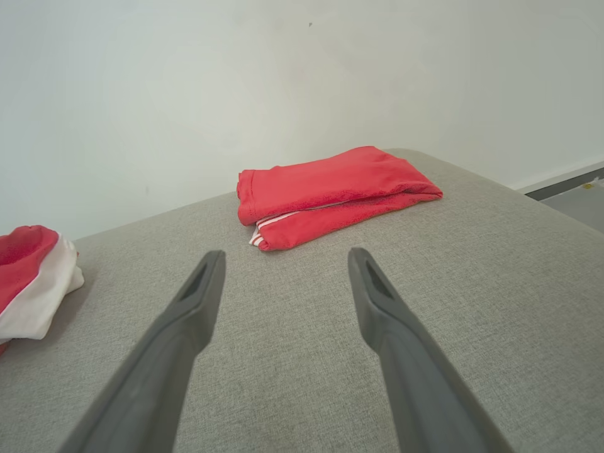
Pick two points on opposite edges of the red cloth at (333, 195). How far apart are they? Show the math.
True size ≈ 20.8 cm
Opposite edges: (239, 214), (426, 177)
Size in pixels = √((426 - 239)² + (214 - 177)²) = 191 px
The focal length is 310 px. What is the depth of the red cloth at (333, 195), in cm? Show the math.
Depth = focal length × true size / size in pixels = 310 × 20.8 / 191 = 33.8 cm
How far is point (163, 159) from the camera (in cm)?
58.0
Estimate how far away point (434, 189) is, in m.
0.327
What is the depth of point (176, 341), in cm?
7.4
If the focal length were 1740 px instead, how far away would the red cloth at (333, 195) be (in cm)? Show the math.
Depth = focal length × true size / size in pixels = 1740 × 20.8 / 191 = 189.5 cm
